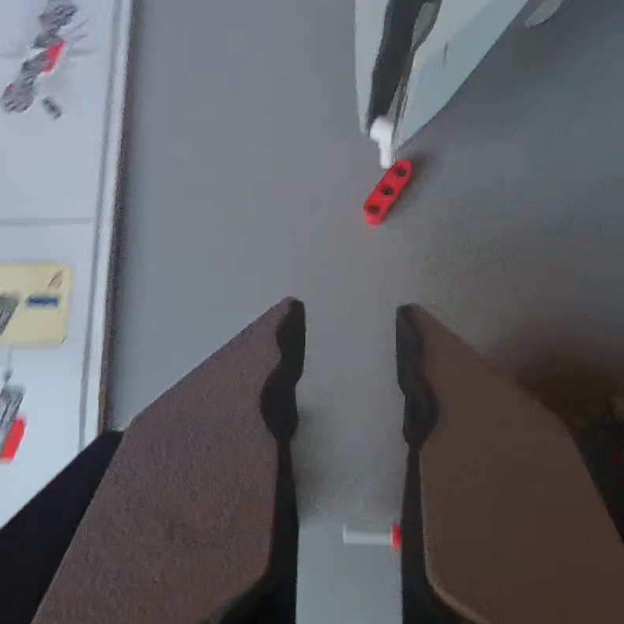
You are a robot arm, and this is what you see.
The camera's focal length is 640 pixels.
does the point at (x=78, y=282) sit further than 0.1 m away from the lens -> Yes.
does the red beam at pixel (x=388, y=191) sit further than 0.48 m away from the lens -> No.
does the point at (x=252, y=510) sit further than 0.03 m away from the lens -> Yes.
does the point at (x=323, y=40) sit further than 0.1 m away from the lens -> Yes.
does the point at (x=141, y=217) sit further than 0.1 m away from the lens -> Yes.
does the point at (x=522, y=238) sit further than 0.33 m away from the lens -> No.
